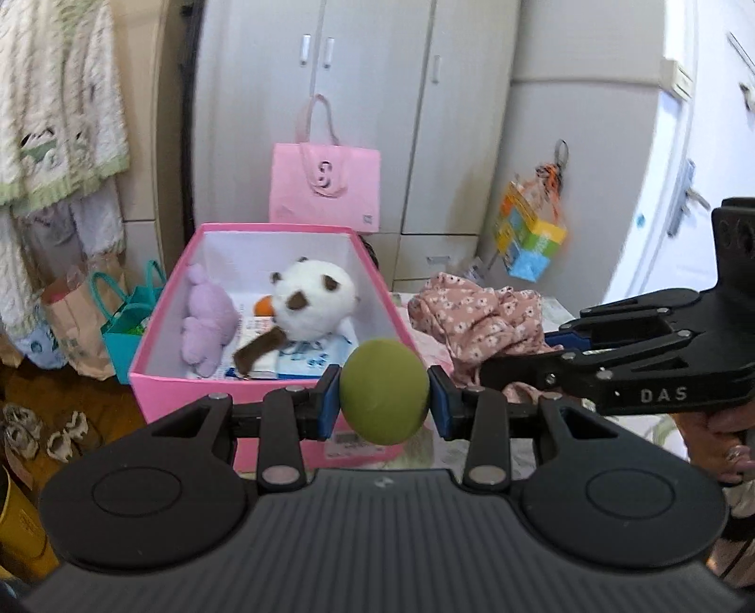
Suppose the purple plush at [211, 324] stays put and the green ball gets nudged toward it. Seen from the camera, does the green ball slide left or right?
left
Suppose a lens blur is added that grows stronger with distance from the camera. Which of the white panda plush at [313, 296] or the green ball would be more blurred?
the white panda plush
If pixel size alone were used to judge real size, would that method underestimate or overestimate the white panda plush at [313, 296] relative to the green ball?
underestimate
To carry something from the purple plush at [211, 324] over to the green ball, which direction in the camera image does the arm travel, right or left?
right
